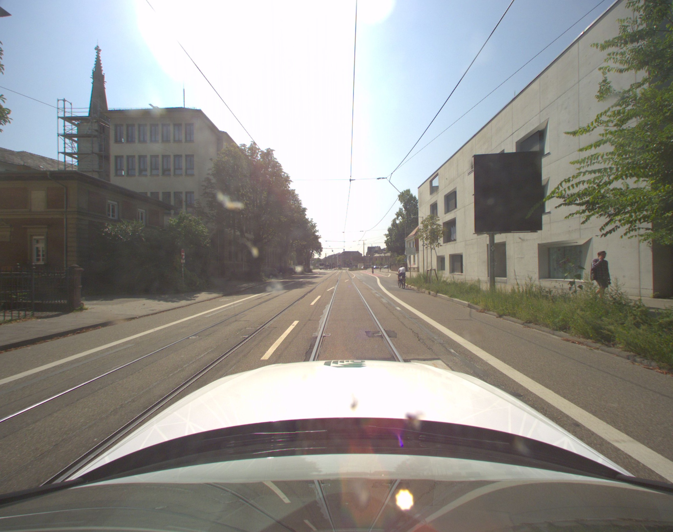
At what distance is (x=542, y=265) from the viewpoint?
14.9 meters

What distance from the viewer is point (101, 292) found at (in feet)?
50.4

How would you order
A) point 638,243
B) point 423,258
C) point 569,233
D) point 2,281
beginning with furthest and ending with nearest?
point 423,258 → point 569,233 → point 638,243 → point 2,281

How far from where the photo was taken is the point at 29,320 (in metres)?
7.91

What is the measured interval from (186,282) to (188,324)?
36.1 ft

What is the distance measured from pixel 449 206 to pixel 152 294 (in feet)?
93.0

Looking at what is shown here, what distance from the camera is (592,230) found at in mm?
11722

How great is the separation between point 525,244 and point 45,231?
30.5m

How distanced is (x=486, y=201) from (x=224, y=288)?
18346 mm

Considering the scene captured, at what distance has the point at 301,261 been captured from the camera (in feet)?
203

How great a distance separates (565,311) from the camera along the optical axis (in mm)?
5582

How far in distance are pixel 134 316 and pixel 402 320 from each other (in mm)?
9546

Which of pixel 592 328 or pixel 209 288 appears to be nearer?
pixel 592 328

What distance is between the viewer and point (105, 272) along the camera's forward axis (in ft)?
52.0

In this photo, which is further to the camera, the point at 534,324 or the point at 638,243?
the point at 638,243

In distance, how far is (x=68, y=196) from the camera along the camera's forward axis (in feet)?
52.2

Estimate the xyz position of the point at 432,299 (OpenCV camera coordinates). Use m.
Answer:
(4.29, 1.61, 11.79)

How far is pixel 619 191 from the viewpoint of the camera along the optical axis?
8607 millimetres

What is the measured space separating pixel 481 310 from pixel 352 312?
4.56m

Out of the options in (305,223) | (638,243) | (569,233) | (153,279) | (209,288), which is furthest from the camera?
(305,223)

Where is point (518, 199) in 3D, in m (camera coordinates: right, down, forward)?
(6.88, -2.48, 9.79)

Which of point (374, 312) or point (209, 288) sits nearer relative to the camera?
point (374, 312)

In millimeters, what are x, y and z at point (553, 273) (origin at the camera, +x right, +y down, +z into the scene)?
(12379, 500, 14693)
